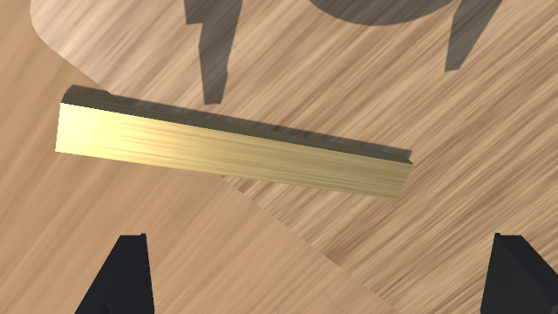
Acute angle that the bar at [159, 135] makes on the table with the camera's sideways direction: 18 degrees
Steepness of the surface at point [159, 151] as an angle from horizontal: 0 degrees
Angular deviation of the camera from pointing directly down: 33 degrees
